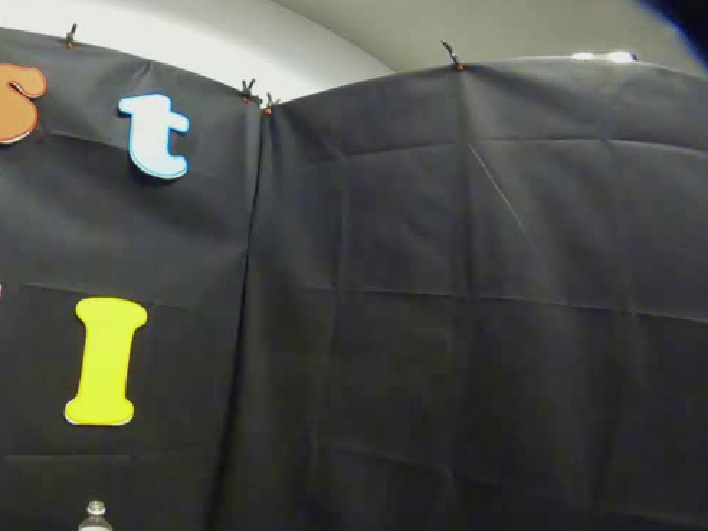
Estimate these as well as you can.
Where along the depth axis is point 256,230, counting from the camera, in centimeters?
Around 125.2 cm.
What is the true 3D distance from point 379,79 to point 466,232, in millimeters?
Around 595 mm.
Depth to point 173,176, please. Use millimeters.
Around 1074 mm.
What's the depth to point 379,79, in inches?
Around 50.0 in.
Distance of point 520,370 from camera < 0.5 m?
No.
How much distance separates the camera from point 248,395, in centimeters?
Around 103.4 cm.
